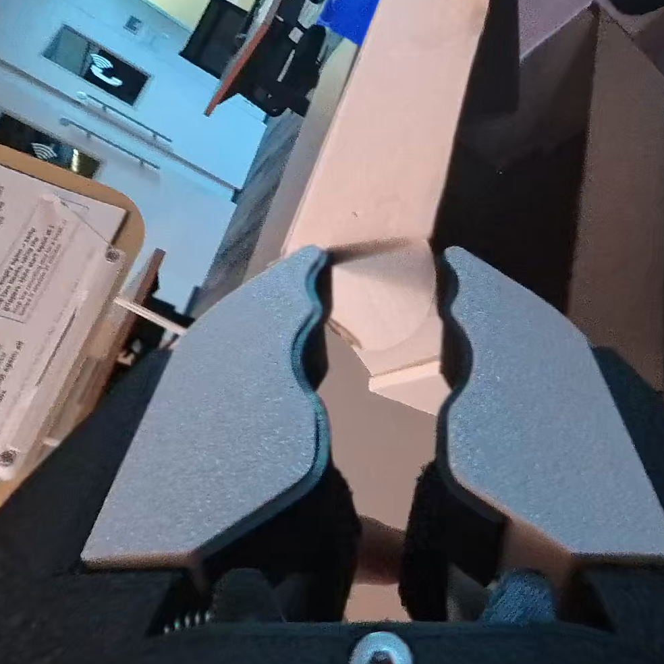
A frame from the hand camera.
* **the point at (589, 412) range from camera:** 7.8 centimetres
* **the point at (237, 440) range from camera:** 8.0 centimetres
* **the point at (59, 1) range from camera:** 502.3 centimetres
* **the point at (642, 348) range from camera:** 17.1 centimetres
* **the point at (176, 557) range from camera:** 6.7 centimetres
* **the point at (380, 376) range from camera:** 16.9 centimetres
